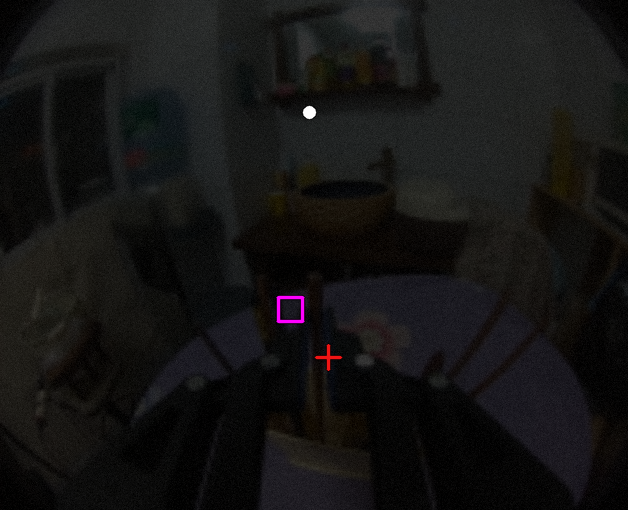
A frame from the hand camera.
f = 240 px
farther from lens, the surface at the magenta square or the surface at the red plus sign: surface at the magenta square
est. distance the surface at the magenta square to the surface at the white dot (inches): 37
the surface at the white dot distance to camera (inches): 40
